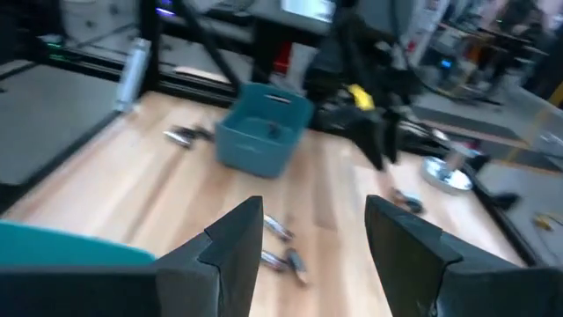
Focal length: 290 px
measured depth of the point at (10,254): 0.243 metres
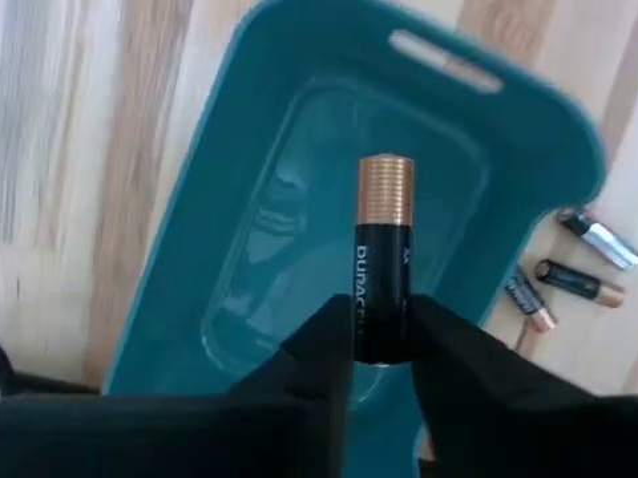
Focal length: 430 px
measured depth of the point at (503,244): 0.202 metres
